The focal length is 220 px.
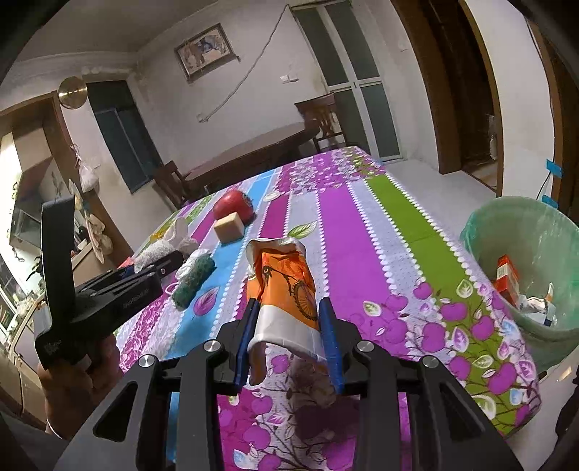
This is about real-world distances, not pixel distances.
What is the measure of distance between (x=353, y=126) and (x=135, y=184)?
239.0 centimetres

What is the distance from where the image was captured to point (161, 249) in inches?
8.25

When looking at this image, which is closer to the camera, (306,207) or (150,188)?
(306,207)

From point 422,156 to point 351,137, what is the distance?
0.848 m

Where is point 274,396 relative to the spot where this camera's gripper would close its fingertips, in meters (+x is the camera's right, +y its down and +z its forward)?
(-0.013, 0.082, 0.021)

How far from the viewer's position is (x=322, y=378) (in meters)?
0.150

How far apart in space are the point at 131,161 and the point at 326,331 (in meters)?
2.455

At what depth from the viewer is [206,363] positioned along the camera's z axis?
0.208 feet

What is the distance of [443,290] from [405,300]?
0.039m

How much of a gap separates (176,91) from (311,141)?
1.715 metres

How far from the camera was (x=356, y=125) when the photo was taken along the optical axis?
2.170m

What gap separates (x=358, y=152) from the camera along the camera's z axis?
0.583 meters

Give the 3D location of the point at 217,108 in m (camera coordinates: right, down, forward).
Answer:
(-0.793, -1.543, 2.034)

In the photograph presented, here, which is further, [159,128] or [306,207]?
[159,128]

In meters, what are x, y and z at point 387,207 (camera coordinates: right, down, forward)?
(0.145, -0.061, 0.305)

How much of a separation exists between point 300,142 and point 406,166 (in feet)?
5.002

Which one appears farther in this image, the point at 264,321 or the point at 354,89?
the point at 354,89

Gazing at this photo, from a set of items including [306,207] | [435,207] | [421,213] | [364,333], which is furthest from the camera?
[435,207]

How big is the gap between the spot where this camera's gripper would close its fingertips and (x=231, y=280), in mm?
189

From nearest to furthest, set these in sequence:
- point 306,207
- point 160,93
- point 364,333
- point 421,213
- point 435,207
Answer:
point 364,333
point 421,213
point 306,207
point 435,207
point 160,93

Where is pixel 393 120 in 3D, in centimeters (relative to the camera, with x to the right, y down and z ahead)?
(120.1, -147.0, 205.9)

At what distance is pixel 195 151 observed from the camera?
2.311 m

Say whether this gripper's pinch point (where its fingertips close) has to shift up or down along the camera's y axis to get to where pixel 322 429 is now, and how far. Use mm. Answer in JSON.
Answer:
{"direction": "down", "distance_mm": 90}

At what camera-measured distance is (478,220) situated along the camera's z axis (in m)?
0.220

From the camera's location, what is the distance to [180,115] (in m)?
2.039

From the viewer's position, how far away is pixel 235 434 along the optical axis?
128 mm

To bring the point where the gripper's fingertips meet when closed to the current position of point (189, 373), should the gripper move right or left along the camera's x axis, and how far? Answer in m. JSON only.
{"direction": "left", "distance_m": 0.033}
